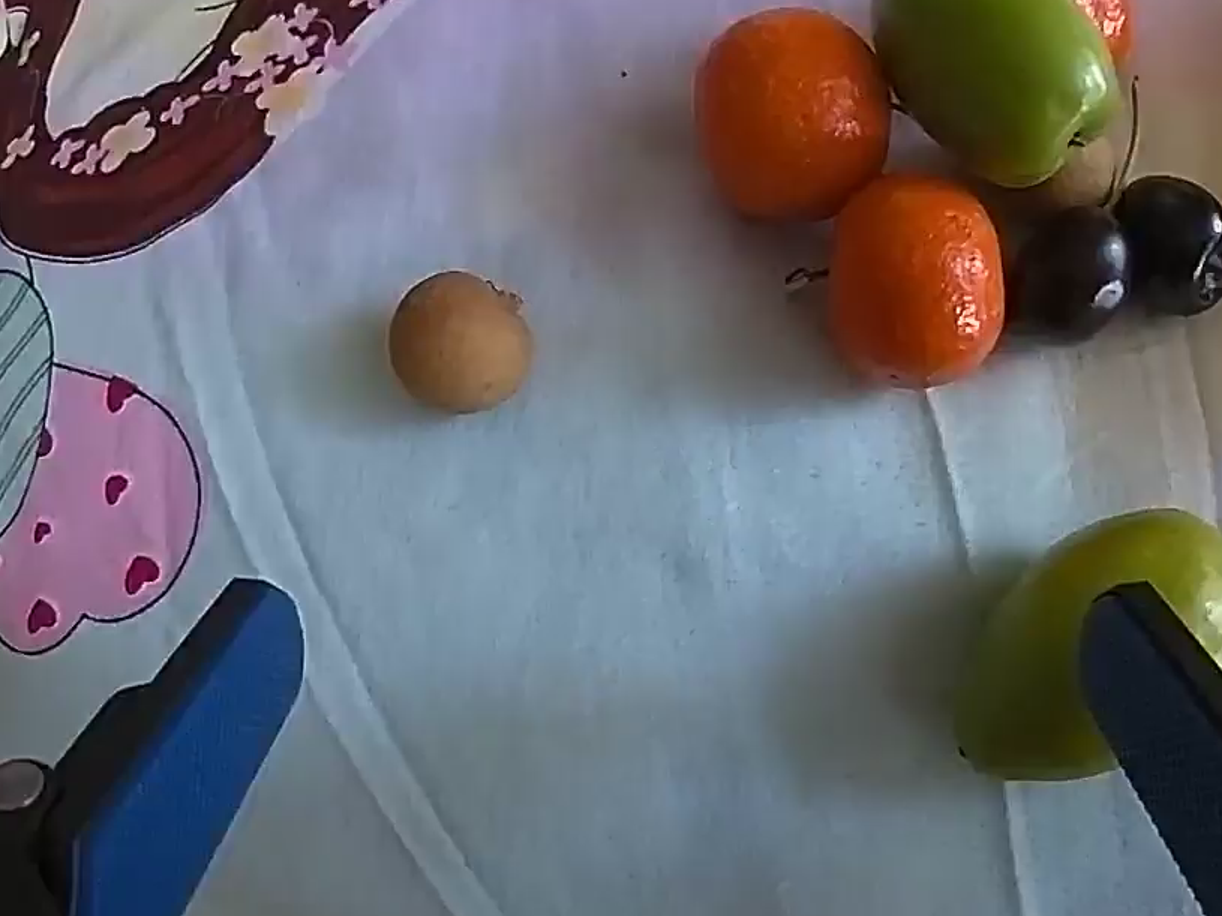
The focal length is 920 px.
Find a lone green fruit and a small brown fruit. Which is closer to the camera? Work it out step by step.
Lone green fruit: at (1038, 660), depth ≈ 12.7 cm
Small brown fruit: at (459, 342), depth ≈ 15.4 cm
Depths: 12.7 < 15.4
Closer to the camera: lone green fruit
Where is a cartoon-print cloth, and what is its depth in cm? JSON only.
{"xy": [542, 571], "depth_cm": 15.7}
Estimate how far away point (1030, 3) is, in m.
0.14
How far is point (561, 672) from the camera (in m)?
0.15
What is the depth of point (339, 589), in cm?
15.7
